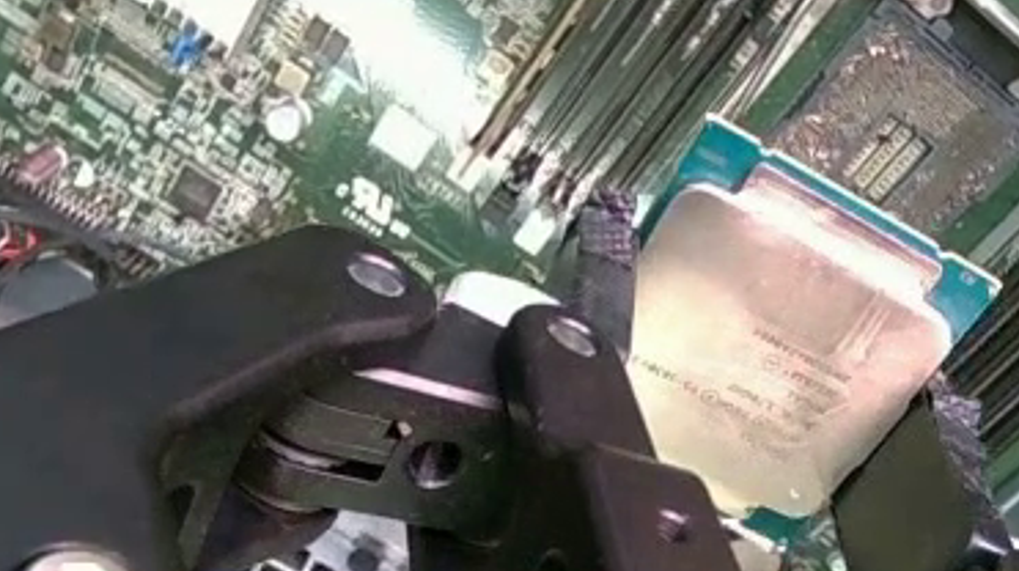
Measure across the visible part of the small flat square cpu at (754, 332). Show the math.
Actual span: about 4.2 cm
Edges: (634, 263), (898, 416)
Span in the image = sqrt((898 - 634)^2 + (416 - 263)^2) = 305 px
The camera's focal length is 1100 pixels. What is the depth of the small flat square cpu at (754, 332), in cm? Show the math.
Depth = focal length * actual span / span in the image = 1100 * 4.2 / 305 = 15.1 cm
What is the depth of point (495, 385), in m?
0.108
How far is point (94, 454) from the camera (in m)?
0.069
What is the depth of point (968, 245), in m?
0.270
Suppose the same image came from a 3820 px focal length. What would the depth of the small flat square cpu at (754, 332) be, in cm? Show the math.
Depth = focal length * actual span / span in the image = 3820 * 4.2 / 305 = 52.6 cm
